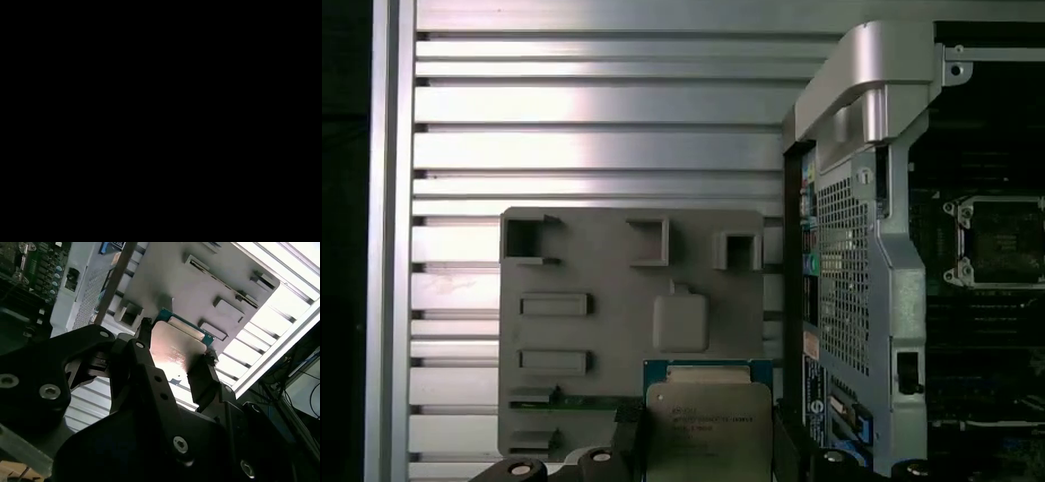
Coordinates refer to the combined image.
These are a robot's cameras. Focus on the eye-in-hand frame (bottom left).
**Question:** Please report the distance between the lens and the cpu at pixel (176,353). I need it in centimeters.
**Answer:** Approximately 15.0 centimeters.

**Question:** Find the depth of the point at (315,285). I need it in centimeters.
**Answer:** 33.4 centimeters, roughly.

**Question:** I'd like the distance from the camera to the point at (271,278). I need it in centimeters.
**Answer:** Looks like 31.6 centimeters.

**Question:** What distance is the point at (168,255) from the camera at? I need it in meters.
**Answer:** I'd say 0.310 meters.

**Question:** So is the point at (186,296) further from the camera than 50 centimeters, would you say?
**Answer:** No

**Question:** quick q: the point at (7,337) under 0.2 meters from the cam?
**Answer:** No

